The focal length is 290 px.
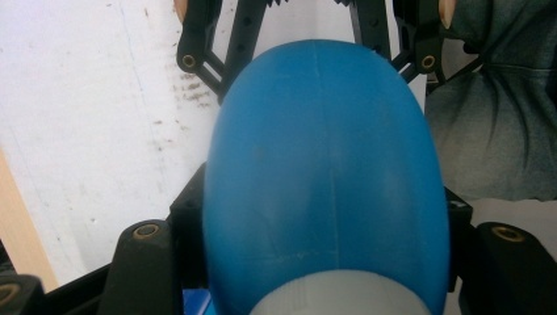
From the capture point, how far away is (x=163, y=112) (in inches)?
12.54

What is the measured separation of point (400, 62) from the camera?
4.71 inches

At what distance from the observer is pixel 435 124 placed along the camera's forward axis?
1.413 feet

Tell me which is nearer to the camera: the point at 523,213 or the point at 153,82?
the point at 153,82

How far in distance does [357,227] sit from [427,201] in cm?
1.8

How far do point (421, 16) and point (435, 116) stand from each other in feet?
1.268

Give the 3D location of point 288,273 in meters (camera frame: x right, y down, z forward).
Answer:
(0.002, 0.026, 0.063)

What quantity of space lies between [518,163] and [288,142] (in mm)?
458

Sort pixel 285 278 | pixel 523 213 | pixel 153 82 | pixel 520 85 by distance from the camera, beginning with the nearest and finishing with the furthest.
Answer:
pixel 285 278 < pixel 153 82 < pixel 520 85 < pixel 523 213

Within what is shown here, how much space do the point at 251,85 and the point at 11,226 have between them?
0.504 metres

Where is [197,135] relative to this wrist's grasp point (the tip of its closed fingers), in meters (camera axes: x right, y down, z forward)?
(-0.102, -0.033, 0.210)

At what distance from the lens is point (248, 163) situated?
6.7 cm

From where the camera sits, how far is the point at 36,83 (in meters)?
0.321

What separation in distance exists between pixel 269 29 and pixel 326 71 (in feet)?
0.772

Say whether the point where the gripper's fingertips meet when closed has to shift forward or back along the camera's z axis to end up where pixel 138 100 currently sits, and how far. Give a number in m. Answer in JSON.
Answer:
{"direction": "forward", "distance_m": 0.203}

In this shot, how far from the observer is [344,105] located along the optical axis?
68 millimetres

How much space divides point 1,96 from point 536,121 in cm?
66.2

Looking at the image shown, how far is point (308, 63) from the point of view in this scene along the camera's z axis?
0.073 metres

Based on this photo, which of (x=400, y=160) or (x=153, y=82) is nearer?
(x=400, y=160)

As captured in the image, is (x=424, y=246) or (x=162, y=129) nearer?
(x=424, y=246)

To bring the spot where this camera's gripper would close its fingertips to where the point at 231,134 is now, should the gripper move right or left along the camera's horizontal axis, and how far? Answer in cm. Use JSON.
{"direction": "left", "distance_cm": 2.1}

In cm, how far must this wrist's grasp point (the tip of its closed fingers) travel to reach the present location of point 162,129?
25.8

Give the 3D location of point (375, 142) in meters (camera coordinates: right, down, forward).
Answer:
(0.022, -0.004, 0.066)

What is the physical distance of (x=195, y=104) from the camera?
1.024 ft

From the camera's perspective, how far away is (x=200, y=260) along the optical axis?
79mm

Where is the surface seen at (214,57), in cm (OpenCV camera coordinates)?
(-2.8, -4.4, 12.5)

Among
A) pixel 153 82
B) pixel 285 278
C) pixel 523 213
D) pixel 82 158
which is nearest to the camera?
pixel 285 278
